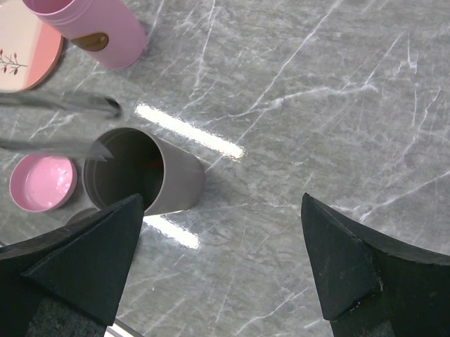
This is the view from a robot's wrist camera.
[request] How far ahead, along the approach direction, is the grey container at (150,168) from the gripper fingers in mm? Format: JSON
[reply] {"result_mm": 210}
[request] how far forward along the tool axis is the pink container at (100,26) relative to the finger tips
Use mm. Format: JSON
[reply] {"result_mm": 330}
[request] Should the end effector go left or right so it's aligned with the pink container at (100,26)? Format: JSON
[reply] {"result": "left"}
